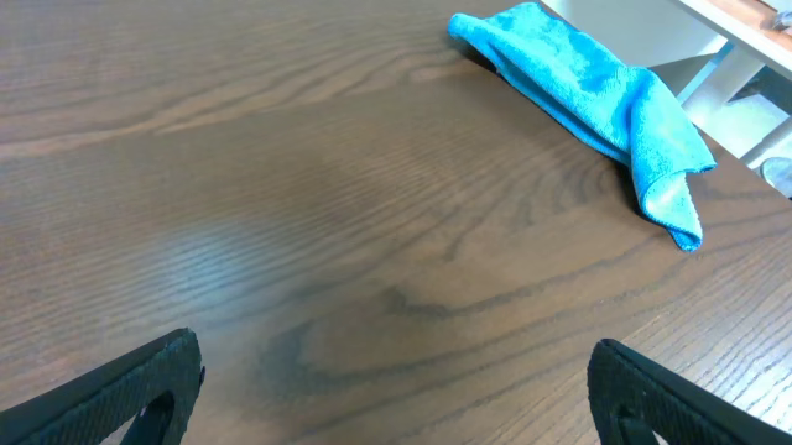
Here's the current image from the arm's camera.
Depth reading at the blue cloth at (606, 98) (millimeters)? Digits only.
369
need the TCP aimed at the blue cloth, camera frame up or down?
up
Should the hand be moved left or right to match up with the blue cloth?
right
